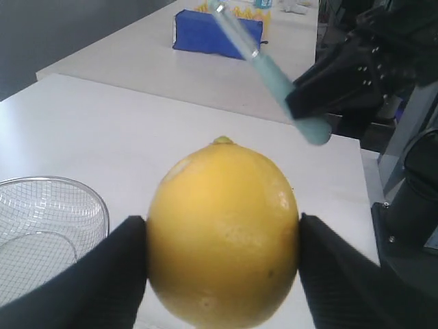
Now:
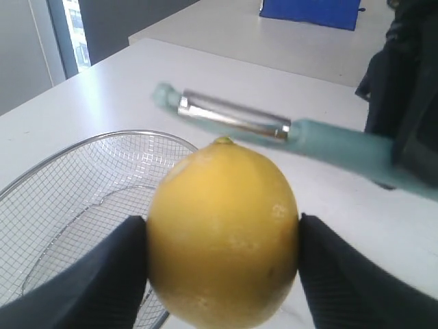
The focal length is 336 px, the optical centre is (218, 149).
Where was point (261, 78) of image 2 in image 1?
[171, 111]
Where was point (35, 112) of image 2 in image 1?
out of view
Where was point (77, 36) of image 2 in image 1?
out of view
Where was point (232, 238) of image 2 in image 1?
moved
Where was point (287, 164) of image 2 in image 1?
hidden
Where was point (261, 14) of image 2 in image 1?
[174, 47]
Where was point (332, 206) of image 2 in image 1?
hidden
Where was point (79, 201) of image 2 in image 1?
out of view
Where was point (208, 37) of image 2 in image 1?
[121, 70]
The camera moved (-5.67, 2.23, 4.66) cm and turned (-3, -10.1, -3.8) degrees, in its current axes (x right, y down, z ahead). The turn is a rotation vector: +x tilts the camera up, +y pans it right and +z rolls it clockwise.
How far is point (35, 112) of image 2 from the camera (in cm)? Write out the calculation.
Match in image 1: out of view, so can't triangulate
Depth by eye ~ 56.2 cm
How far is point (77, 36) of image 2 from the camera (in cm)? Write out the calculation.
Match in image 1: out of view, so can't triangulate
Depth by eye ~ 114.5 cm
